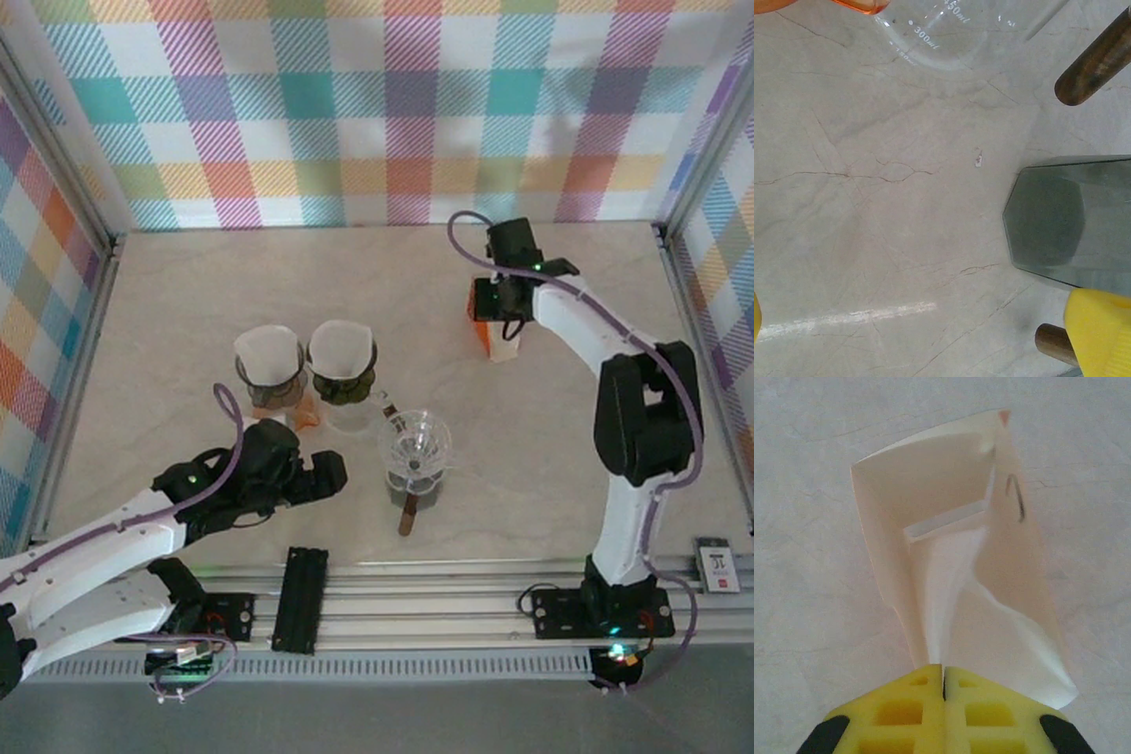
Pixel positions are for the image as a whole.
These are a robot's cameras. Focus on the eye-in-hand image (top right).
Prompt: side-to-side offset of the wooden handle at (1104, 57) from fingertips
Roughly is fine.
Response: The arm's lateral step to align the jaws with the wooden handle at (1104, 57) is 10 centimetres right.

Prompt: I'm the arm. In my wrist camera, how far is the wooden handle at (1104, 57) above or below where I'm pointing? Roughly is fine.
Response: In the gripper frame, the vertical correction needed to align with the wooden handle at (1104, 57) is 6 centimetres up.

